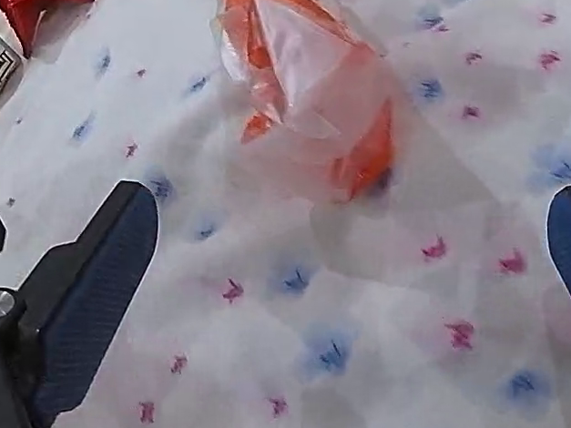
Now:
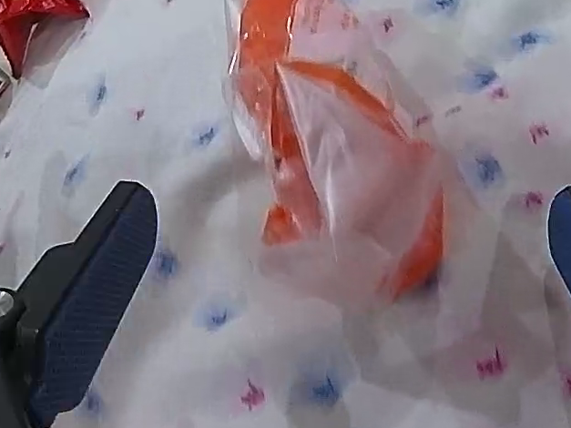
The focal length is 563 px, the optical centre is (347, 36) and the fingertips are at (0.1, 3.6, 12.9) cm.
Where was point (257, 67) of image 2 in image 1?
[238, 6]
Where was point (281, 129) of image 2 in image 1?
[255, 43]
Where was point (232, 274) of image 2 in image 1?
[218, 192]
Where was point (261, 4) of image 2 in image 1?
out of view
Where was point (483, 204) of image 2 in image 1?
[427, 117]
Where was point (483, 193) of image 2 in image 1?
[427, 109]
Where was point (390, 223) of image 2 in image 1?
[338, 104]
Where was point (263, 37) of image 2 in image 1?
out of view
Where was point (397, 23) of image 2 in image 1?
out of view
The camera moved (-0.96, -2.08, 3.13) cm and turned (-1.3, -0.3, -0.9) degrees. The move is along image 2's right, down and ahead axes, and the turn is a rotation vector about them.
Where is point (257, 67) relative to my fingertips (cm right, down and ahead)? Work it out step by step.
In image 1: (238, 6)
Lens distortion: small
With the camera's turn undone = (238, 6) rotated by (1.3, 0.3, 0.9) degrees = (241, -8)
Disparity in y = -8 − 67 = -75 px
Pixels from centre = -8 − 36 = -44 px
Depth = (focal length × move down − pixels from centre × move ahead) ÷ disparity = (563 × (-2.08) − (-44) × 3.13) ÷ (-75) = (-1171.04 − (-137.72)) ÷ (-75) = -1033.32 ÷ (-75) = 13.8 cm
Right of the camera = (x − centre x) × depth ÷ focal length = (257 − 347) × 13.8 ÷ 563 = -2.2 cm
Down from the camera = (y − centre y) × depth ÷ focal length = (67 − 36) × 13.8 ÷ 563 = 0.8 cm
Offset = (right, down, depth) − fingertips = (-2.2, 0.8, 13.8) − (0.1, 3.6, 12.9) = (-2.3, -2.8, 0.9) cm
Would the fingertips close on that exact spot? no
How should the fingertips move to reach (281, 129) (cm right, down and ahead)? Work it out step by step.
In image 1: (255, 43)
Lens distortion: small
With the camera's turn undone = (255, 43) rotated by (1.3, 0.3, 0.9) degrees = (258, 29)
Disparity in y = 29 − 129 = -100 px
Pixels from centre = 29 − 36 = -7 px
Depth = (focal length × move down − pixels from centre × move ahead) ÷ disparity = (563 × (-2.08) − (-7) × 3.13) ÷ (-100) = (-1171.04 − (-21.91)) ÷ (-100) = -1149.13 ÷ (-100) = 11.5 cm
Right of the camera = (x − centre x) × depth ÷ focal length = (281 − 347) × 11.5 ÷ 563 = -1.3 cm
Down from the camera = (y − centre y) × depth ÷ focal length = (129 − 36) × 11.5 ÷ 563 = 1.9 cm
Offset = (right, down, depth) − fingertips = (-1.3, 1.9, 11.5) − (0.1, 3.6, 12.9) = (-1.4, -1.7, -1.4) cm
Would the fingertips close on that exact spot? no
